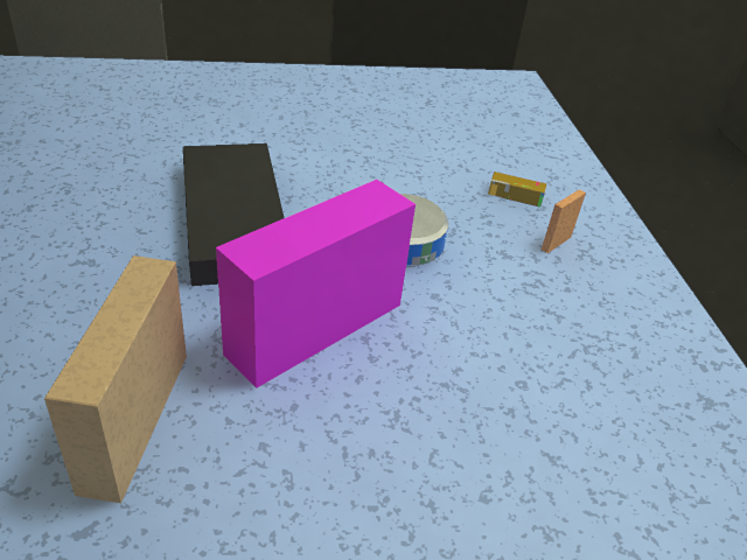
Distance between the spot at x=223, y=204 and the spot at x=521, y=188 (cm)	32.8
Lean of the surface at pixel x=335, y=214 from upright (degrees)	90
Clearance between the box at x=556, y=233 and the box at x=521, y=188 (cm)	5.1
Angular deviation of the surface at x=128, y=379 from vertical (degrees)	0
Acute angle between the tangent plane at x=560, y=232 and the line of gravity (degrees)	1
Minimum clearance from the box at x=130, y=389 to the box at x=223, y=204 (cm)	8.6
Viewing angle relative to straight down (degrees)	50
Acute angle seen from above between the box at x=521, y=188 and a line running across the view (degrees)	17
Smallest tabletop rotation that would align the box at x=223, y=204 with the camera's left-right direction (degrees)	77
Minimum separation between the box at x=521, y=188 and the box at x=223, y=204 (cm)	24.1
